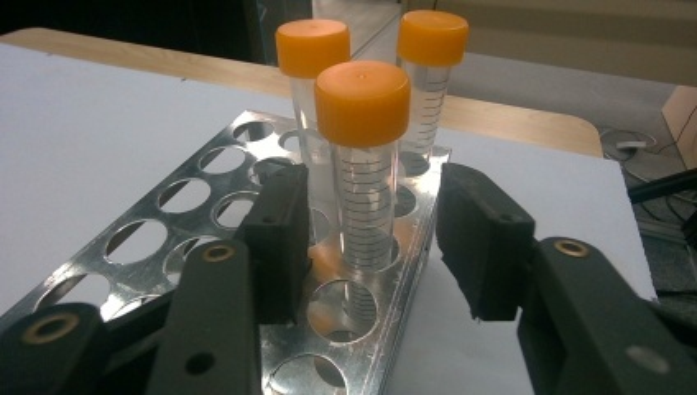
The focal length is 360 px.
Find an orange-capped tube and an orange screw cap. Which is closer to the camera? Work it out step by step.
Orange-capped tube: at (362, 88), depth ≈ 7.3 cm
Orange screw cap: at (313, 40), depth ≈ 9.4 cm
Compare the depths: 7.3 < 9.4
Closer to the camera: orange-capped tube
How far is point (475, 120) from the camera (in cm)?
34.5
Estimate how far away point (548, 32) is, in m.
1.18
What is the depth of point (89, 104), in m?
0.33
